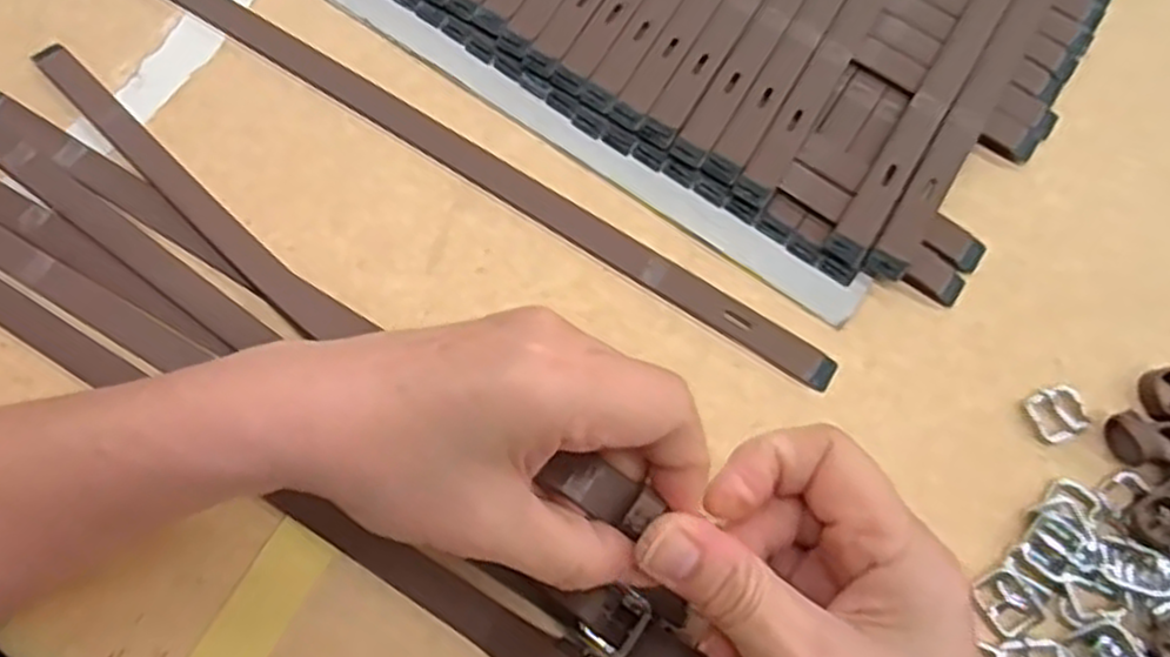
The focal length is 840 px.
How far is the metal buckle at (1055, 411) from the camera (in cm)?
34.1
